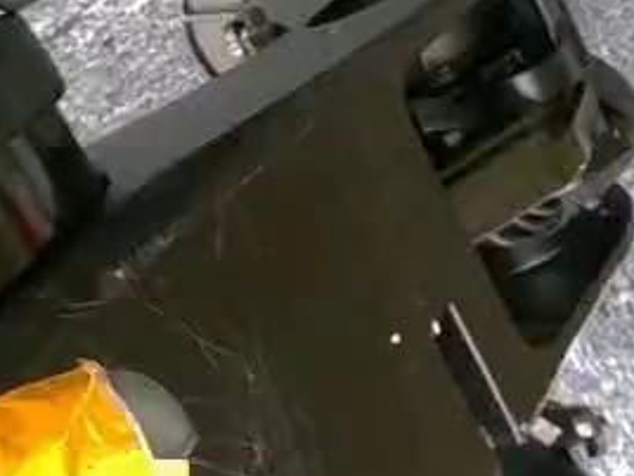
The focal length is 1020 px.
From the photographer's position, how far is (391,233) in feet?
0.714

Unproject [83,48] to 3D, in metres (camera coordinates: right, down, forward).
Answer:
(-0.190, -0.154, 0.808)

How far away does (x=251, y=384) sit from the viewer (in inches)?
7.26

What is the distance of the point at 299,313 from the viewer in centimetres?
19.5

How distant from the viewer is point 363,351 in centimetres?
20.6

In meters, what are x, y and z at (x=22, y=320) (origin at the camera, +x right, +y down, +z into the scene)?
(-0.047, 0.013, 0.157)

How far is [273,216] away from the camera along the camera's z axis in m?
0.194

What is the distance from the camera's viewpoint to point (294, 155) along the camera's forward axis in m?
0.200

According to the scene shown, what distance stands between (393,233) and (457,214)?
0.085 ft

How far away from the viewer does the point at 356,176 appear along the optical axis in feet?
0.695

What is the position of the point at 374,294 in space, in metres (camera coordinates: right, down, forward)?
(0.011, 0.012, 0.211)

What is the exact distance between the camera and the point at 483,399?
23.4 cm

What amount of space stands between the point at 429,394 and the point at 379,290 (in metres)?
0.026

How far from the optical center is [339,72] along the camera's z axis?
215mm
